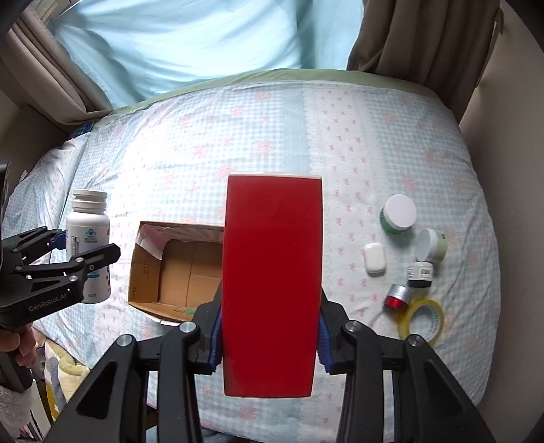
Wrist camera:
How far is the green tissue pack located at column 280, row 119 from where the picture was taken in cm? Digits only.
not visible

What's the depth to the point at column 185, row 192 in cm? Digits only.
50.3

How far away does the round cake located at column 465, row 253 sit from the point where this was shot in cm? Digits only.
can't see any round cake

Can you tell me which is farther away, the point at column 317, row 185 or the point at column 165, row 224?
point at column 165, row 224

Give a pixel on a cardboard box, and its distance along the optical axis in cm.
column 172, row 271, 44.1 centimetres

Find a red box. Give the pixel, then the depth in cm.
column 271, row 281, 8.4 centimetres

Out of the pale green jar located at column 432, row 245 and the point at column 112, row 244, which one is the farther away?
pale green jar located at column 432, row 245

